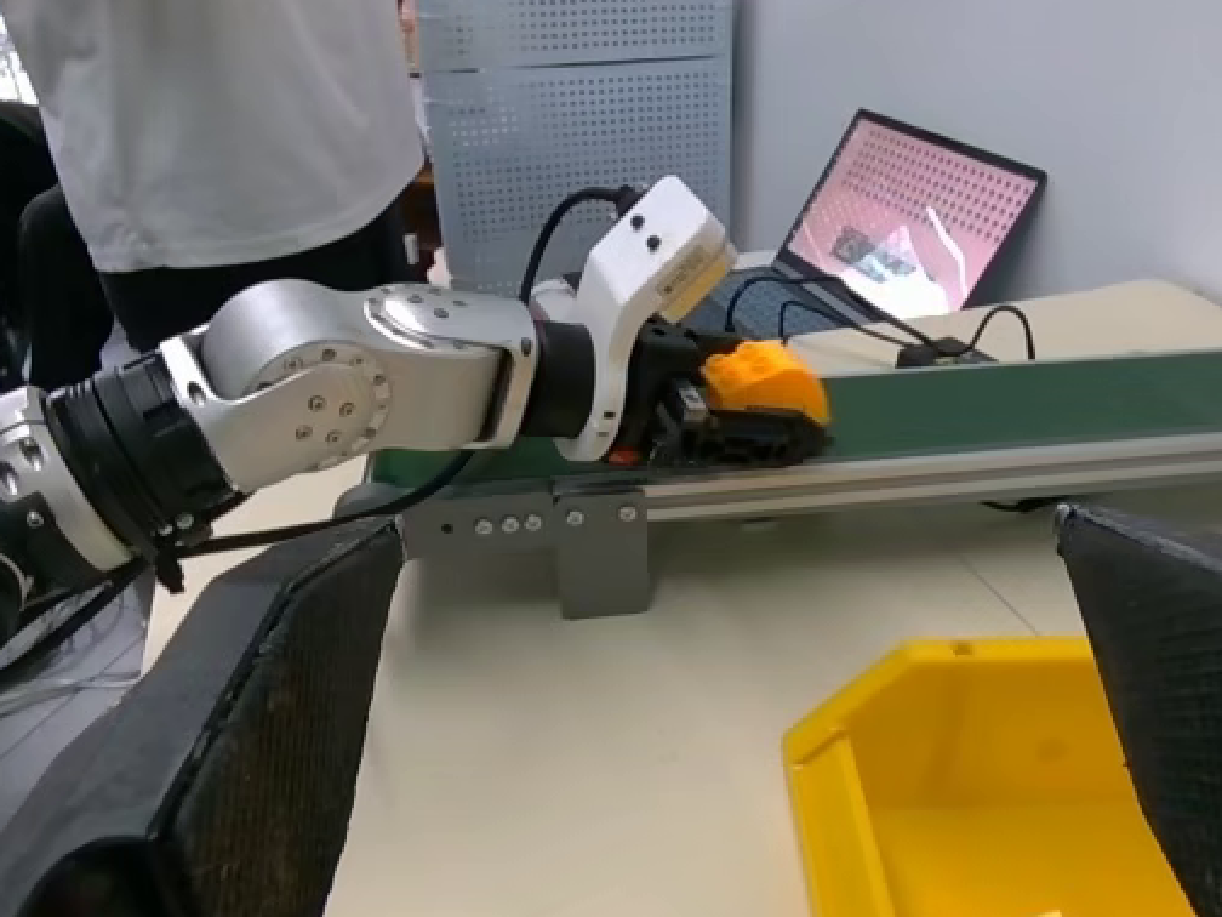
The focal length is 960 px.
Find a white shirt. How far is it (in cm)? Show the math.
Position in the image: (236, 44)
Edge pixels: (29, 77), (399, 30)
Size in pixels = √((399 - 29)² + (77 - 30)²) = 373 px
True size ≈ 34.0 cm
Distance = focal length × true size / size in pixels = 960 × 34.0 / 373 = 87.5 cm
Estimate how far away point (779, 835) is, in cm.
34.9
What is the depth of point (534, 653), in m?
0.428
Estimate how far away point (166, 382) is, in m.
0.317
